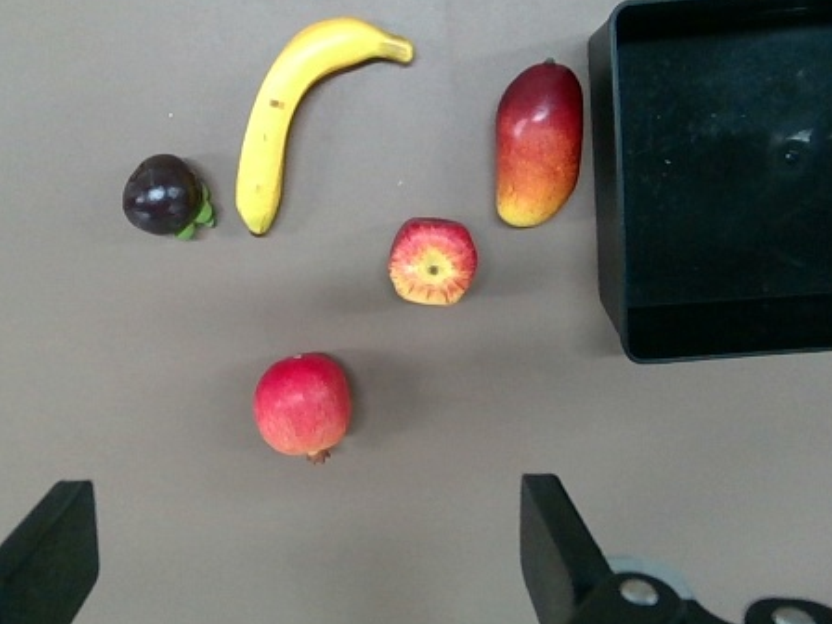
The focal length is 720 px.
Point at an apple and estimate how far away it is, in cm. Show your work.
Pixel: (433, 251)
Edges: (389, 261), (476, 261)
Size in pixels = 476 - 389 = 87 px
Actual size ≈ 6.3 cm
Distance from the camera = focal length * actual size / size in pixels = 720 * 6.3 / 87 = 52.1 cm
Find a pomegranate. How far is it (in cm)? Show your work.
Pixel: (301, 394)
Edges: (301, 355), (301, 454)
Size in pixels = 454 - 355 = 99 px
Actual size ≈ 7.4 cm
Distance from the camera = focal length * actual size / size in pixels = 720 * 7.4 / 99 = 53.8 cm
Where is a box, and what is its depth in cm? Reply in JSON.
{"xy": [771, 119], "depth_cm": 54.5}
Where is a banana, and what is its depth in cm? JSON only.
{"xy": [335, 45], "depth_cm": 52.9}
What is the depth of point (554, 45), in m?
0.55
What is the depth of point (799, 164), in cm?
54.9
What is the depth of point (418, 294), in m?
0.52
